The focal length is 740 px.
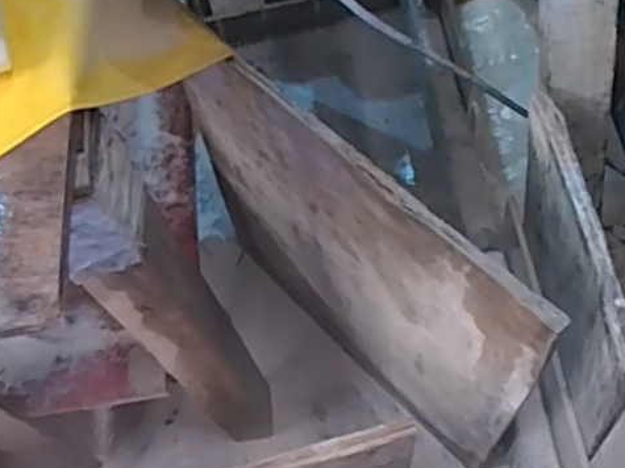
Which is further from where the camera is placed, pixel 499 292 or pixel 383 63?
pixel 383 63

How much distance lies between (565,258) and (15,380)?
68.2cm

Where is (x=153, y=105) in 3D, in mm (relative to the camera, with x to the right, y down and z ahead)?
(-242, -196, 1143)

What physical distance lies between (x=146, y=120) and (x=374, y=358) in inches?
19.56

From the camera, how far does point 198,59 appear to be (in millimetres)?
738

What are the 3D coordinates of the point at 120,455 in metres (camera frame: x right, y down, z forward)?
(-0.305, 0.353, 1.209)

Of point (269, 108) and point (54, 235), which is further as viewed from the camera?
point (269, 108)

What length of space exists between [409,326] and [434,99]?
0.51 meters

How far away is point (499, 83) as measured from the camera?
57.89 inches

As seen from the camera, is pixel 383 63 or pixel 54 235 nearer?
pixel 54 235

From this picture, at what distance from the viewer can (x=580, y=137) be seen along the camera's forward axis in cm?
79.1

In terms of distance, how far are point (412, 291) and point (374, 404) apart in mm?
465

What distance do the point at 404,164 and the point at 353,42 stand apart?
346 millimetres

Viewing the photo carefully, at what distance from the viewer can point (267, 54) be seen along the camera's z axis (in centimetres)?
158.4

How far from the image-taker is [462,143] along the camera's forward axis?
1.21m

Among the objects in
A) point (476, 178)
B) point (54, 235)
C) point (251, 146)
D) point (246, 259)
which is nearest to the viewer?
point (54, 235)

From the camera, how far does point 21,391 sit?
0.95 meters

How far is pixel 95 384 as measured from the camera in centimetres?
95.0

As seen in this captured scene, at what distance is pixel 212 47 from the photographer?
0.77 meters

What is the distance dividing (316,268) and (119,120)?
1.229 feet

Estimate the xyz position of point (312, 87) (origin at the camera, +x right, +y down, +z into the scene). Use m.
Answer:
(0.001, -0.300, 1.514)

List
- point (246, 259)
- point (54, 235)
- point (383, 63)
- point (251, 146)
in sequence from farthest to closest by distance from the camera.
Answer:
point (383, 63)
point (246, 259)
point (251, 146)
point (54, 235)

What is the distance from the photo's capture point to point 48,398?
0.95 meters
